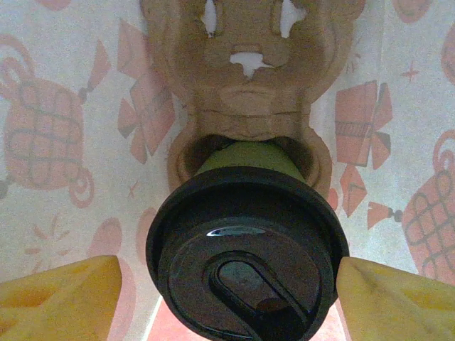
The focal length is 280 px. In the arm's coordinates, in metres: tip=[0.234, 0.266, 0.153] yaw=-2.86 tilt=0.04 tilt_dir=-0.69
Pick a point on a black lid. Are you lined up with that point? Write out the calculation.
Black lid: pixel (247, 245)
Spot straight below the gripper: (230, 270)
Offset right in the image: about 0.006 m
Offset up in the image: about 0.012 m
Image right, in the arm's axes = (cos(yaw), sin(yaw)) = (cos(-2.86), sin(-2.86)) = (-0.961, -0.278)
Image up, in the arm's axes = (-sin(yaw), cos(yaw)) = (0.278, -0.961)
Move = offset right * image right + offset up * image up = 0.006 * (-0.961, -0.278) + 0.012 * (0.278, -0.961) = (-0.002, -0.013) m
Target = tip + move = (0.234, 0.266) + (-0.002, -0.013) = (0.232, 0.253) m
Distance to move = sqrt((-0.002)^2 + (-0.013)^2) = 0.013 m
Lined up (within 0.02 m)? 0.013 < 0.02, so yes
